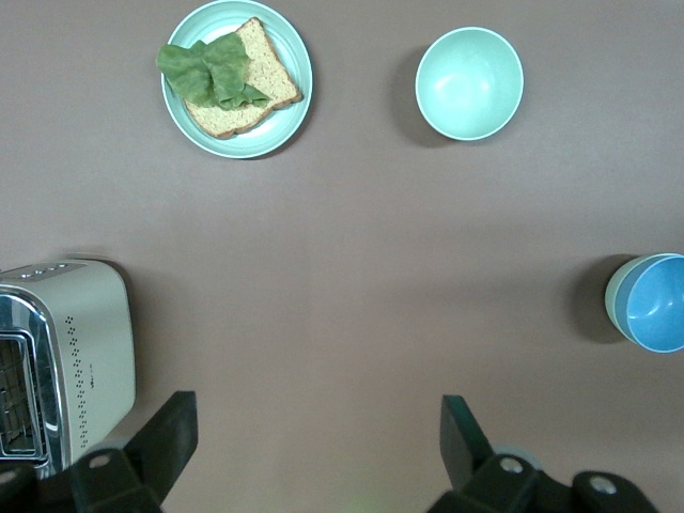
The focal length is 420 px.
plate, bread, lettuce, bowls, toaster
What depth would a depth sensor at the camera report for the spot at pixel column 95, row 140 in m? about 0.58 metres
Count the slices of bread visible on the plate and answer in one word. One
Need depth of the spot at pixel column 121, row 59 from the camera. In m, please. about 0.56 metres
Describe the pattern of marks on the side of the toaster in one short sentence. Small dark holes or dots run in a vertical band along its side.
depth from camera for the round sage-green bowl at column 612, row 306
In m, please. about 0.57 metres
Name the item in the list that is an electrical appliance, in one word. Toaster
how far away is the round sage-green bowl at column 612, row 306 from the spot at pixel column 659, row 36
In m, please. about 0.37 metres
